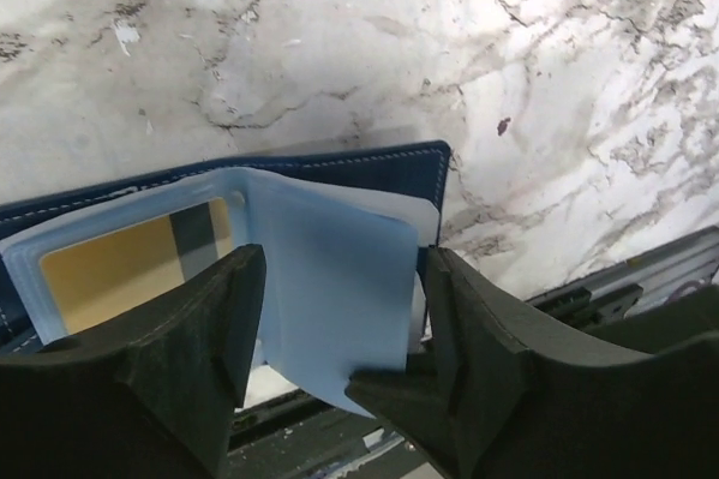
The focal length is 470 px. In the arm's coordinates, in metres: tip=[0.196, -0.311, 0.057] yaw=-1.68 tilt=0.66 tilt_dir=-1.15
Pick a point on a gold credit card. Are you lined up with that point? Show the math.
Gold credit card: pixel (103, 275)
Where the gripper would land, going straight down: (344, 256)
Error right in the image ≈ -0.065 m
Error up in the image ≈ 0.000 m
Image right, in the arm's axes = (cos(yaw), sin(yaw)) = (cos(-1.68), sin(-1.68)) = (-0.109, -0.994)
Image up, in the arm's axes = (-sin(yaw), cos(yaw)) = (0.994, -0.109)
Move = error right · image right + error up · image up = -0.065 · (-0.109, -0.994) + 0.000 · (0.994, -0.109) = (0.007, 0.065) m
Target = tip + move = (0.196, -0.311) + (0.007, 0.065) = (0.203, -0.246) m
Distance to move = √(0.007² + 0.065²) = 0.065 m
Lined up (within 0.02 m)? 0.065 ≥ 0.02, so no
